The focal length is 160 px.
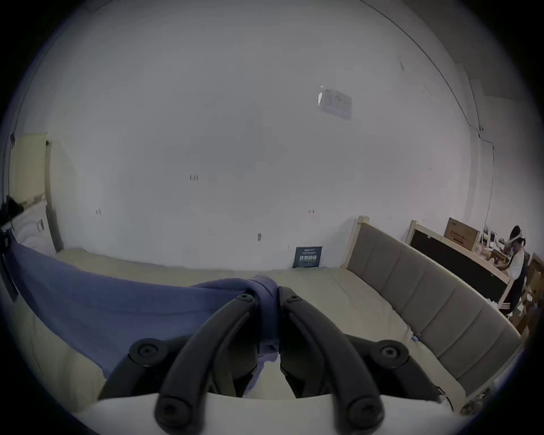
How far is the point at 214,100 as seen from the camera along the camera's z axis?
0.565 meters

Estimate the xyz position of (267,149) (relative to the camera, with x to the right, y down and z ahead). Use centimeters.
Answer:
(-1.9, -31.1, 69.6)

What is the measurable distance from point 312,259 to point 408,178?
1.019m

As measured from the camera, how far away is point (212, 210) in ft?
2.376

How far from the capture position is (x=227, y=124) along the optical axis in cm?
61.7

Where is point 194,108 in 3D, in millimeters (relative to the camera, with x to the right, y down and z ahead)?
(-346, -488, 557)

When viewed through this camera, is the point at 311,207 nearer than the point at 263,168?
No

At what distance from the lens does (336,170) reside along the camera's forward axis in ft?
2.637

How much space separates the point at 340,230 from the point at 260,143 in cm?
67.1

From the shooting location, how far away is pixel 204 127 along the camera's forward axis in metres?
0.599

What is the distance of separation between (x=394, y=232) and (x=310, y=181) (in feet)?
3.084

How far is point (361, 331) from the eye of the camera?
455 millimetres

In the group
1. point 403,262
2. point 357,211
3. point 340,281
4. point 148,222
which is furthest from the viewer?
point 357,211

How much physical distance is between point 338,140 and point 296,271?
2.502 feet

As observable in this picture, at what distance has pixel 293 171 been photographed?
75.6cm

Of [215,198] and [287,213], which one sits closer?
[215,198]

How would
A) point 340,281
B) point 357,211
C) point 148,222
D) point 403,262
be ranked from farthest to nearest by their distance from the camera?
point 357,211, point 340,281, point 148,222, point 403,262

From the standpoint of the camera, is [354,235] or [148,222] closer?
[148,222]

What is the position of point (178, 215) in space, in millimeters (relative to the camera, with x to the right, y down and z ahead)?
(-450, -10, 689)

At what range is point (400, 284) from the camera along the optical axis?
0.536 m

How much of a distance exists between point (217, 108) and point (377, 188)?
40.70 inches

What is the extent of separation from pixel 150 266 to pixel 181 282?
230mm

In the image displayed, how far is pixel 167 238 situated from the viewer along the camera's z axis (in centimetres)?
70.5
